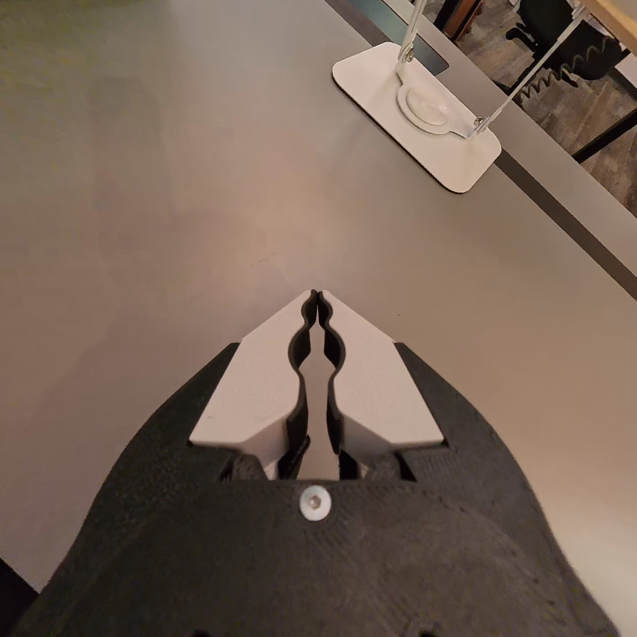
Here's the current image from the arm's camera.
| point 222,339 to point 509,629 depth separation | 6.1 inches |
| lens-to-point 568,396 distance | 10.9 inches |
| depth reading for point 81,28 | 9.4 inches |
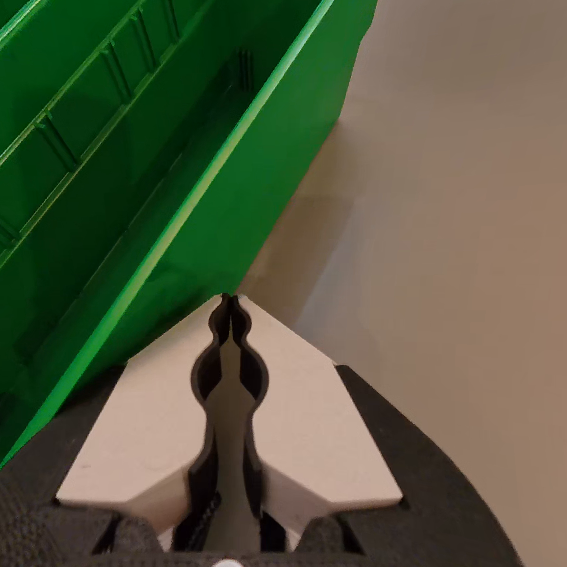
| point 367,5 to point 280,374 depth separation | 3.8 inches |
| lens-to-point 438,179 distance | 9.2 inches |
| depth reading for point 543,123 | 9.9 inches |
